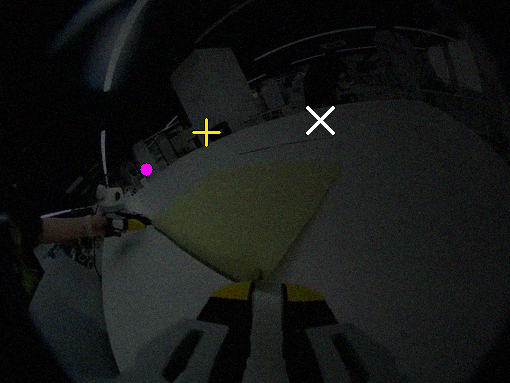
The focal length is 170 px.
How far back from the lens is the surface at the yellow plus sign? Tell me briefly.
The camera is 103.3 inches from the surface at the yellow plus sign.
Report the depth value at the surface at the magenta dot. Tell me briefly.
It's about 174.1 inches away.
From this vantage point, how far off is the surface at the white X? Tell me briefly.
The depth is 21.6 inches.
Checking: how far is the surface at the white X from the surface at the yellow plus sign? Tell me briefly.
About 101.8 inches, straight-line.
